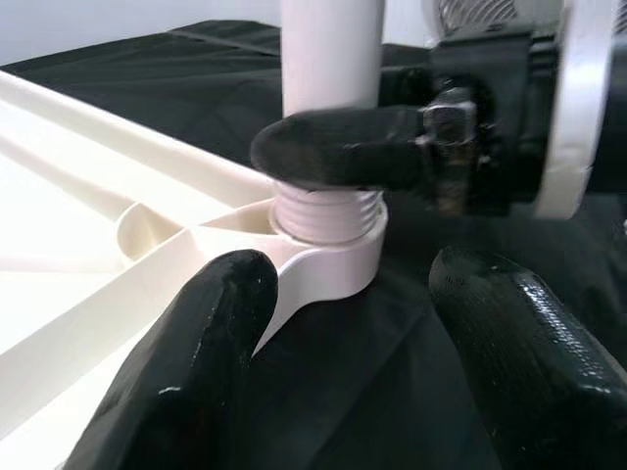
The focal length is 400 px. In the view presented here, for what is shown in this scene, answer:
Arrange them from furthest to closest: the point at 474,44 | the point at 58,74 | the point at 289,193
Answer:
the point at 58,74 → the point at 289,193 → the point at 474,44

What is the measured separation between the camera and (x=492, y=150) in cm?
11.4

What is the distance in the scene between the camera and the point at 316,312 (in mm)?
189

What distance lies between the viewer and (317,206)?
160 millimetres

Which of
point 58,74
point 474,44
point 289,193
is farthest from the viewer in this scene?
point 58,74

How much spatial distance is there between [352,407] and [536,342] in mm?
107

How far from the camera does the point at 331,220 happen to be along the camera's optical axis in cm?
16.5

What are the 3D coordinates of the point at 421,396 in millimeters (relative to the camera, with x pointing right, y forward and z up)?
(41, 157, -64)

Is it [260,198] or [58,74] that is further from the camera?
[58,74]

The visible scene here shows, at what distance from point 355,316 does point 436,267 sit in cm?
9.7

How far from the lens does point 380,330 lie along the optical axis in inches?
7.14

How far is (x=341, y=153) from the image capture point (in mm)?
125

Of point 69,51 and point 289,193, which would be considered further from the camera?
point 69,51

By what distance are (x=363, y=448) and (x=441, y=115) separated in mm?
115

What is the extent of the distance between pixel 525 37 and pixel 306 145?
6.9 centimetres

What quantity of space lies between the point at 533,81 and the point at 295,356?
0.132 metres

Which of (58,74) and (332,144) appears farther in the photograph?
(58,74)

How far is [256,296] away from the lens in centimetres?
8.3

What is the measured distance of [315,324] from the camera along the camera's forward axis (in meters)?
0.184

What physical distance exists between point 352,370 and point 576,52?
0.432 feet

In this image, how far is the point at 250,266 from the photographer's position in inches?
3.44

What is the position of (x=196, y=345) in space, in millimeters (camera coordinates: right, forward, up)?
(-19, 62, -17)

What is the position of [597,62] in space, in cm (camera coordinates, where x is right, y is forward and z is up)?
(6.9, 9.7, 4.2)
